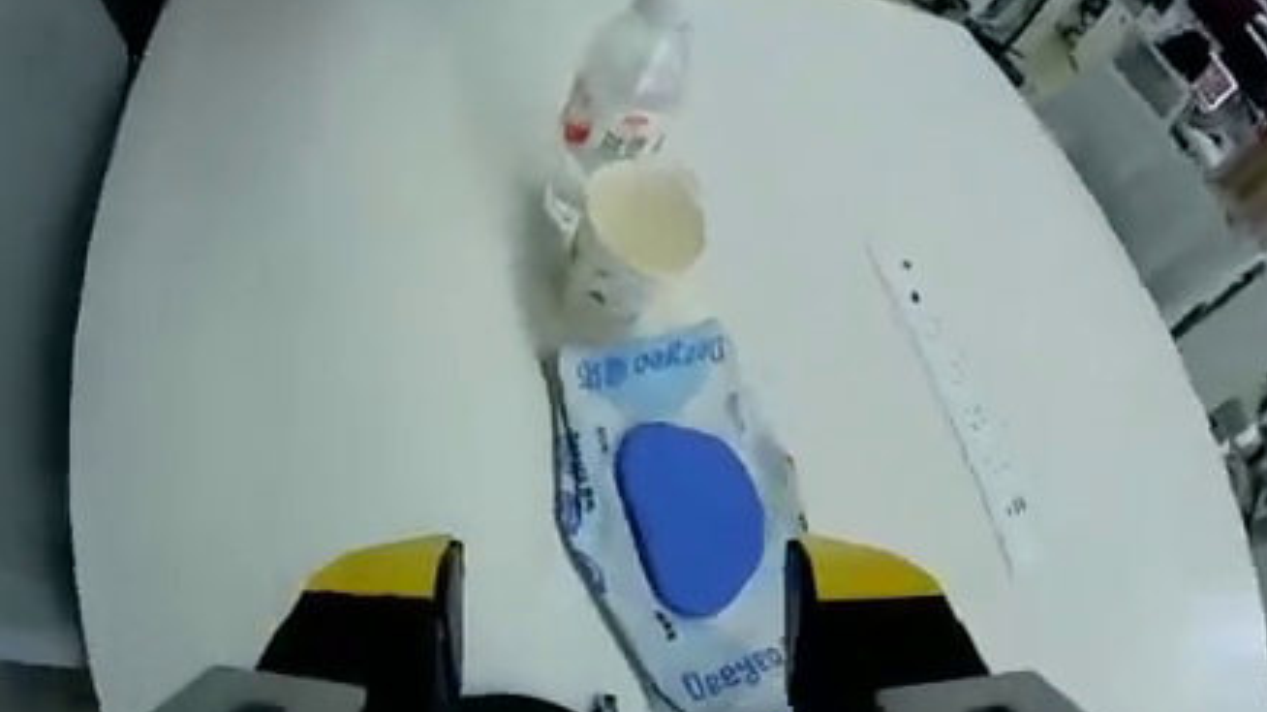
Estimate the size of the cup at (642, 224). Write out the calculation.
True size ≈ 9.2 cm
Edge pixels: (619, 329), (656, 165)
Size in pixels = √((656 − 619)² + (329 − 165)²) = 168 px
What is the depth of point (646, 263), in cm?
29.5
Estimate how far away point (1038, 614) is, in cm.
32.1
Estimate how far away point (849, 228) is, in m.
0.48
